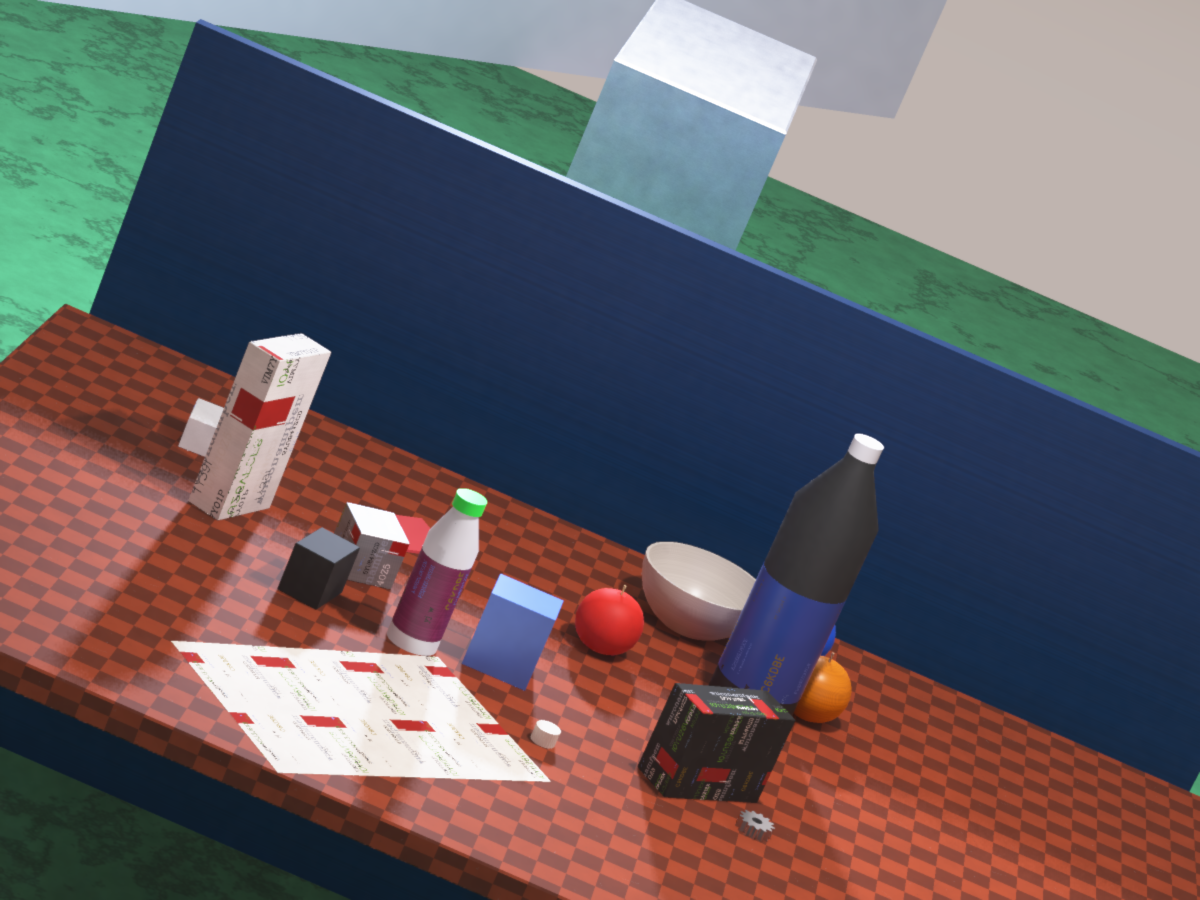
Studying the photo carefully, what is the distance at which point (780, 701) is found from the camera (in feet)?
11.076

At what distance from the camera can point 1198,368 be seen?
25.696 feet

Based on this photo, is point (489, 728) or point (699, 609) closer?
point (489, 728)

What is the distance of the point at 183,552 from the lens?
3.256 meters

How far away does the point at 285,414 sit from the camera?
3355 mm

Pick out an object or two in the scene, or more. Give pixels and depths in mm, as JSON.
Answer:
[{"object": "box", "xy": [259, 426], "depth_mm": 3324}]

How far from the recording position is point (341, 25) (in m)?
7.488

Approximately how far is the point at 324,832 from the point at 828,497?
1.050 meters

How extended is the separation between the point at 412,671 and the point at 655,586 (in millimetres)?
383

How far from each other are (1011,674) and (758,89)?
1.958 m

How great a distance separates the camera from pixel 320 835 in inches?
161.86

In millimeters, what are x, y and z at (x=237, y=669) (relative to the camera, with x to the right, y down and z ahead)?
(-323, 195, 3077)

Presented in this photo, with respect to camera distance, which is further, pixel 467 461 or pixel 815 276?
pixel 815 276

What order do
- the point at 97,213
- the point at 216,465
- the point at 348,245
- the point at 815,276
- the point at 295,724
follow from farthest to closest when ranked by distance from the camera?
the point at 815,276, the point at 97,213, the point at 348,245, the point at 216,465, the point at 295,724

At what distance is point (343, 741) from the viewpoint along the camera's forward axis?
303.0cm

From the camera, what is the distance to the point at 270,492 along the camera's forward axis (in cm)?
341.1

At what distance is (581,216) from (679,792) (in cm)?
87.0

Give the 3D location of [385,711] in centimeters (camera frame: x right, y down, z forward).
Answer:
(-19.3, 23.6, 311.7)
